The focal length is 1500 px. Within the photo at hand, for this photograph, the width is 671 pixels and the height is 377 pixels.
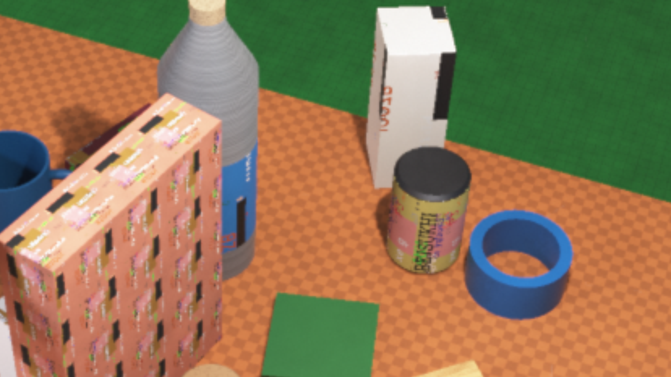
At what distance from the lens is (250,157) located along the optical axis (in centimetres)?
135.8

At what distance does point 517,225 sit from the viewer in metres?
1.465

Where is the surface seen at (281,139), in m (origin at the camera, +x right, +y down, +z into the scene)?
(-0.057, -0.052, 1.588)

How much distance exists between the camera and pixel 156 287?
4.061 feet

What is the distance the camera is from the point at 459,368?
1353 mm

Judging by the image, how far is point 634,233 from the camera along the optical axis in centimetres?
151.7

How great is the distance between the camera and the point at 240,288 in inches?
56.82

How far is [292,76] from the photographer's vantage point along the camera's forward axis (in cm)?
278.4

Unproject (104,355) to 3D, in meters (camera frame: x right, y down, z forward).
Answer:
(-0.183, 0.133, 1.213)

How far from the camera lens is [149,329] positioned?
4.142ft

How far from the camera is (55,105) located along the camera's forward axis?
1608 mm

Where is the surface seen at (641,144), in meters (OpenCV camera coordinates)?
(0.557, -0.079, 2.702)
